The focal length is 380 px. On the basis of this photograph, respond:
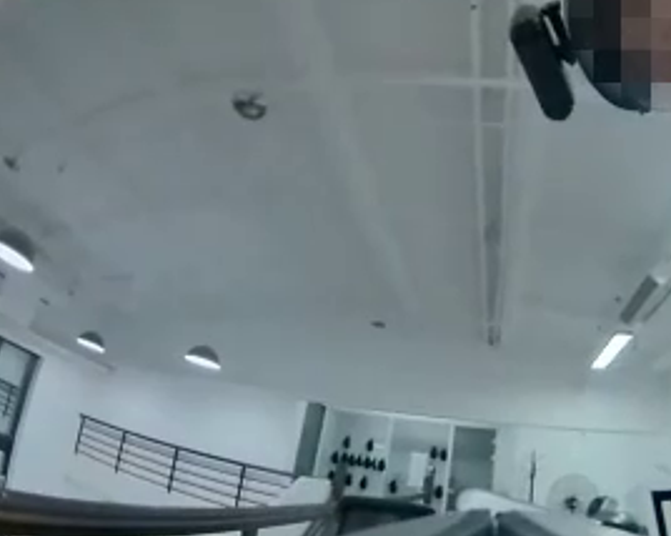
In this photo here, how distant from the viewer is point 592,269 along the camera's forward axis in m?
3.281

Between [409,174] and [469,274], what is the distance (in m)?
1.550

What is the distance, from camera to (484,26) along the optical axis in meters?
1.888

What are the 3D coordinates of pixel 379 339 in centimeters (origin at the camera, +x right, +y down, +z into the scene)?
(69.3, 118.5, 632.3)

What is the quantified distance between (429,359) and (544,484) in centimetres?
270.3

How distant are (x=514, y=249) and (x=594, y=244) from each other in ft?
2.629

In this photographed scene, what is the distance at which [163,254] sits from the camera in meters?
5.604

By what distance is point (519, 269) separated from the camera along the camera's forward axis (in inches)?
142.83

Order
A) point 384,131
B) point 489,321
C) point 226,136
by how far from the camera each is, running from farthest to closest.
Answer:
point 489,321
point 226,136
point 384,131

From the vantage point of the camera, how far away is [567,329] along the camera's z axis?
14.248 ft

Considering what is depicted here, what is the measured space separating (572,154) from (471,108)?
0.824 meters

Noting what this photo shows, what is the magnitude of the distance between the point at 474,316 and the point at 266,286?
2970 mm

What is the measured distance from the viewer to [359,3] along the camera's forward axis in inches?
86.08

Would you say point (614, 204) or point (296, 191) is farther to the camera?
point (296, 191)

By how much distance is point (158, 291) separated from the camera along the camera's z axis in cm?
672.9

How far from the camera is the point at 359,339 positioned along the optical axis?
643.8 centimetres

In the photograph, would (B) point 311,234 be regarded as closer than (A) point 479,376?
Yes

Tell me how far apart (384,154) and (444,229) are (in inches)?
39.90

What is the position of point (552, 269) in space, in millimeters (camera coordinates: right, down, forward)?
(2212, -37, 3502)

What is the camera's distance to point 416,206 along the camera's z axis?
11.617 ft

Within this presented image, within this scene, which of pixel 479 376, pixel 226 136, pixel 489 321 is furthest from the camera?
pixel 479 376

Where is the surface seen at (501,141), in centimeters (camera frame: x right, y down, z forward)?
(115.0, -97.4, 256.5)

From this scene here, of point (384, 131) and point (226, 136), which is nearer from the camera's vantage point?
point (384, 131)
